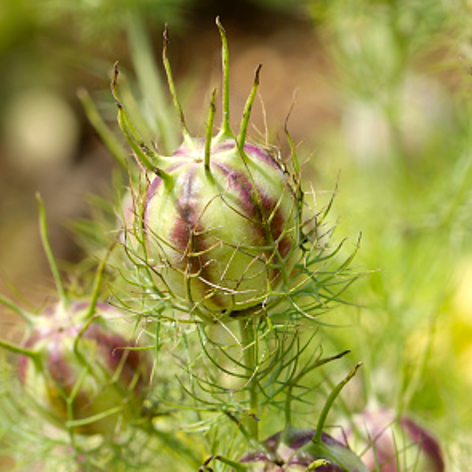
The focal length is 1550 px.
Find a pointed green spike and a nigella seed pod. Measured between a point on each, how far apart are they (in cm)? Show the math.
Pointed green spike: pixel (224, 80), depth ≈ 22.9 cm
Nigella seed pod: pixel (218, 213), depth ≈ 24.1 cm
Difference in the image plane ≈ 2.0 cm
Depth difference = 24.1 - 22.9 = 1.2 cm
Distance = √(difference in the image plane² + depth difference²) = √(2.0² + 1.2²) = 2.3 cm
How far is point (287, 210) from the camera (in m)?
0.247
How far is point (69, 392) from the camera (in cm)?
28.5
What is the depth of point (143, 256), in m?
0.255
